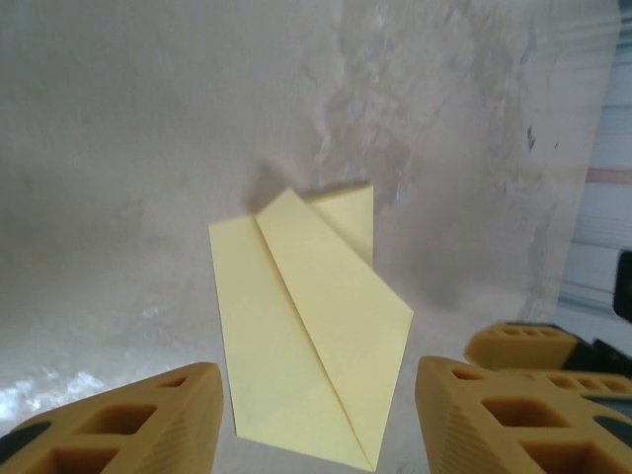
(1) In a straight line, how far is the paper at [311, 337] from the fingertips? I need it in centimetres. Tell me briefly.
Solution: 10.1 cm from the fingertips.
